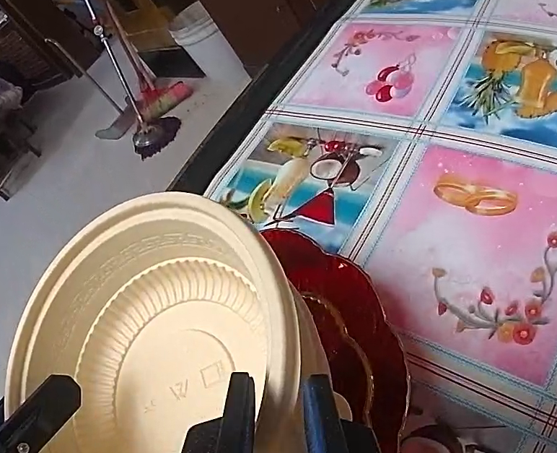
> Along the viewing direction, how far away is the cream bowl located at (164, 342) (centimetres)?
19.4
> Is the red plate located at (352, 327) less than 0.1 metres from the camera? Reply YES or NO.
NO.
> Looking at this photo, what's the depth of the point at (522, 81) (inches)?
11.3
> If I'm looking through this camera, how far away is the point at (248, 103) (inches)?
16.5
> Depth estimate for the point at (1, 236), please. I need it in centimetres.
240.8
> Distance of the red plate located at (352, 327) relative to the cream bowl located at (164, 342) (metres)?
0.087
